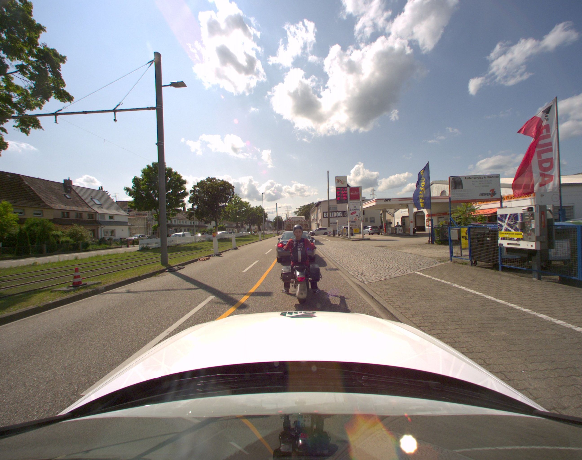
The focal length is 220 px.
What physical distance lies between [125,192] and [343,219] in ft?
129

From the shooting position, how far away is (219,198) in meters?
40.7

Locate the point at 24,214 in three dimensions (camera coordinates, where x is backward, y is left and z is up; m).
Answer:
(-27.00, 33.52, 1.78)

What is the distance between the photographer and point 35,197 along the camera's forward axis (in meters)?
29.4

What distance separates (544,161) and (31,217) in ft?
154

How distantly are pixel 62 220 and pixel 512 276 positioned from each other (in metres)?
46.4

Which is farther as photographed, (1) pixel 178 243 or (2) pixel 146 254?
(1) pixel 178 243

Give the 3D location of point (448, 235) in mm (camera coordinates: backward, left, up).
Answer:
(-8219, -5807, -244)

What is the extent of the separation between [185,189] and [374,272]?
2614cm

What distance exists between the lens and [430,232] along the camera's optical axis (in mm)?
16267

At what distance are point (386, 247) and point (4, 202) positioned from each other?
35948mm

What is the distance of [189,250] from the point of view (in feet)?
64.3

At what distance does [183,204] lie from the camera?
28.5 meters

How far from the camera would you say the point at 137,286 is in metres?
6.74

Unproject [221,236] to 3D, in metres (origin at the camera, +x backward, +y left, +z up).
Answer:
(-43.08, 14.45, -1.51)

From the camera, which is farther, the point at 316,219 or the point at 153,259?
the point at 316,219

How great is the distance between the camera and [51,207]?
98.4ft

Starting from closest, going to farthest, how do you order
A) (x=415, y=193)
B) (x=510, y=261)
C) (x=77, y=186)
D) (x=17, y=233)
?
(x=510, y=261) < (x=415, y=193) < (x=17, y=233) < (x=77, y=186)

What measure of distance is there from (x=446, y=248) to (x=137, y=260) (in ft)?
61.8

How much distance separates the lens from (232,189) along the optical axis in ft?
137

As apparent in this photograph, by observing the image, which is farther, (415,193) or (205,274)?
(415,193)

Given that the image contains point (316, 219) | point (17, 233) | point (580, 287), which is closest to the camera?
point (580, 287)

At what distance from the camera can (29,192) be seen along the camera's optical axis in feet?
95.9
